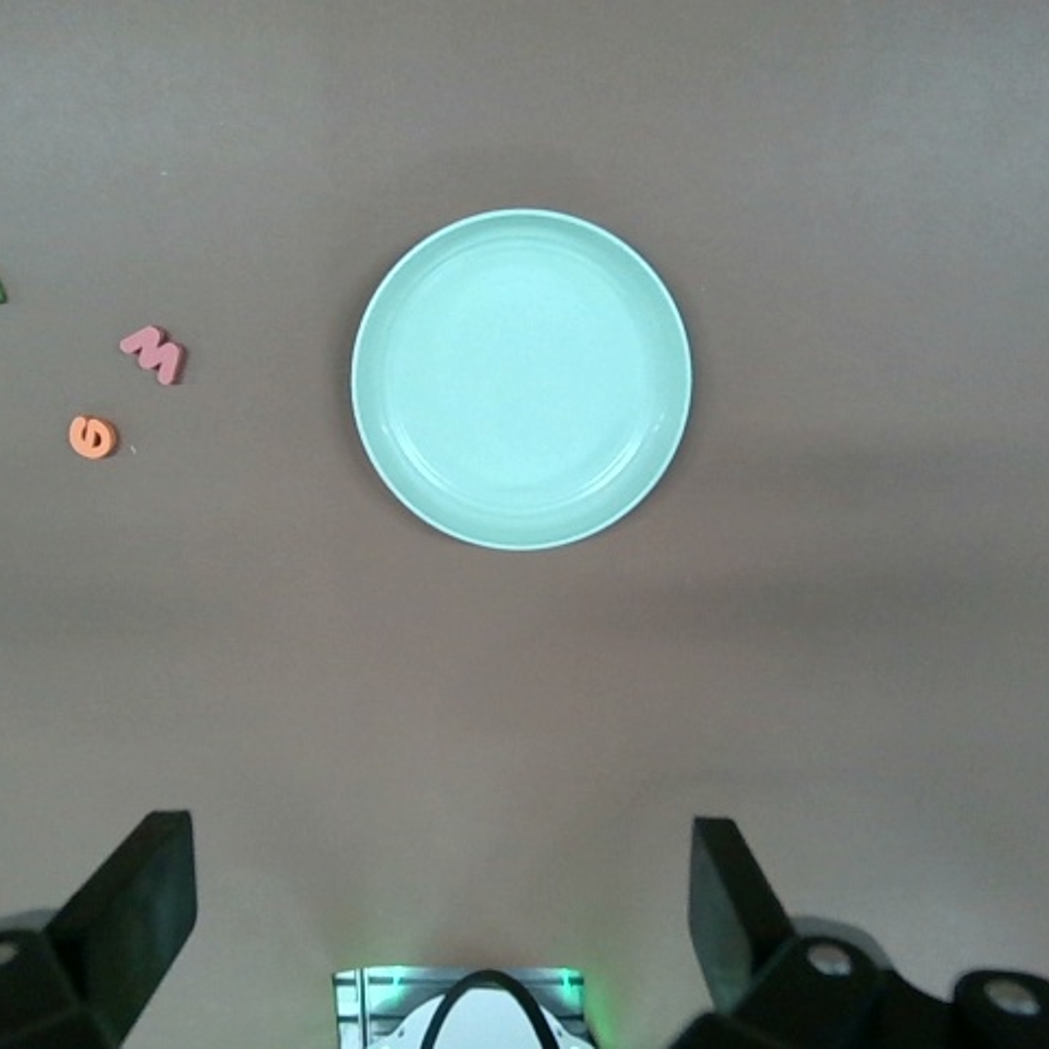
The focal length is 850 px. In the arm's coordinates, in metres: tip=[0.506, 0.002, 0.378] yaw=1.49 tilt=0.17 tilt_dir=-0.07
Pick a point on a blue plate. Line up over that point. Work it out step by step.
Blue plate: at (523, 376)
Spot straight below the gripper: (479, 450)
Offset right in the image ≈ 0.027 m
Offset up in the image ≈ 0.045 m
Image right, in the arm's axes = (cos(yaw), sin(yaw)) = (cos(1.49), sin(1.49)) = (0.081, 0.997)
Image up, in the arm's axes = (-sin(yaw), cos(yaw)) = (-0.997, 0.081)
Move = offset right × image right + offset up × image up = 0.027 × (0.081, 0.997) + 0.045 × (-0.997, 0.081) = (-0.043, 0.031) m
Target = tip + move = (0.506, 0.002) + (-0.043, 0.031) = (0.463, 0.033) m
Length of the move = √((-0.043)² + 0.031²) = 0.053 m
Already lined up (within 0.02 m)? 0.053 ≥ 0.02, so no
